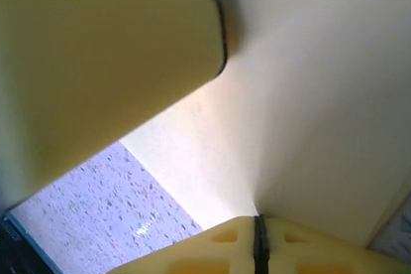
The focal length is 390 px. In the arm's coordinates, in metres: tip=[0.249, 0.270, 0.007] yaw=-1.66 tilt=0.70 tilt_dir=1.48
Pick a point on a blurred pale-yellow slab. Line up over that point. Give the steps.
Blurred pale-yellow slab: at (65, 40)
Spot straight below the gripper: (266, 232)
Gap right in the image ≈ -0.006 m
Gap up in the image ≈ 0.057 m
Image right, in the arm's axes = (cos(yaw), sin(yaw)) = (cos(-1.66), sin(-1.66)) = (-0.089, -0.996)
Image up, in the arm's axes = (-sin(yaw), cos(yaw)) = (0.996, -0.089)
Move = gap right × image right + gap up × image up = -0.006 × (-0.089, -0.996) + 0.057 × (0.996, -0.089) = (0.057, 0.001) m
Target = tip + move = (0.249, 0.270) + (0.057, 0.001) = (0.306, 0.271) m
Length of the move = √(0.057² + 0.001²) = 0.057 m
Lined up before moving (within 0.02 m)? 0.057 ≥ 0.02, so no
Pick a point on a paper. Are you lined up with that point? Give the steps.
Paper: at (363, 48)
Spot straight below the gripper: (266, 232)
Gap right in the image ≈ 0.019 m
Gap up in the image ≈ 0.052 m
Image right, in the arm's axes = (cos(yaw), sin(yaw)) = (cos(-1.66), sin(-1.66)) = (-0.089, -0.996)
Image up, in the arm's axes = (-sin(yaw), cos(yaw)) = (0.996, -0.089)
Move = gap right × image right + gap up × image up = 0.019 × (-0.089, -0.996) + 0.052 × (0.996, -0.089) = (0.050, -0.024) m
Target = tip + move = (0.249, 0.270) + (0.050, -0.024) = (0.299, 0.246) m
Length of the move = √(0.050² + (-0.024)²) = 0.055 m
Lined up (within 0.02 m)? 0.055 ≥ 0.02, so no
